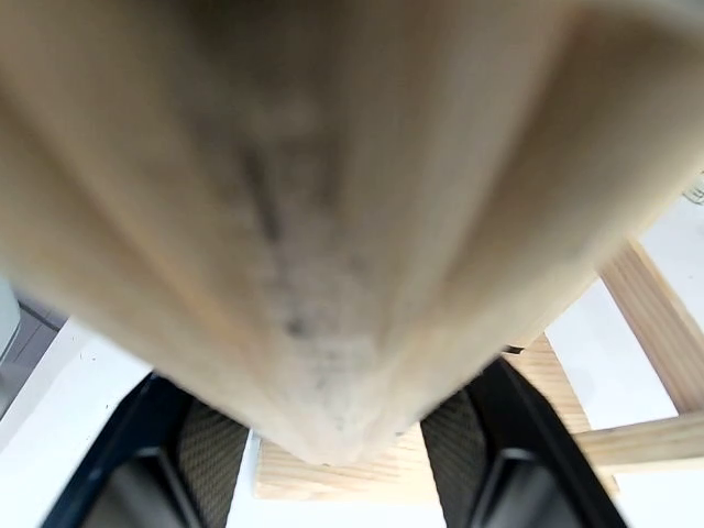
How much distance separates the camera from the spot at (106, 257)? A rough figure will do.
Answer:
approx. 6cm
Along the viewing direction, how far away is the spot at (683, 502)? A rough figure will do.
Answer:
approx. 24cm
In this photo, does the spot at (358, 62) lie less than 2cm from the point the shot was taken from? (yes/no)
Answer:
no
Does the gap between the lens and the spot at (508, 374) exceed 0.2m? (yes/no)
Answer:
no
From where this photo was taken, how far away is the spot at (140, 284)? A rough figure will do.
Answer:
approx. 6cm
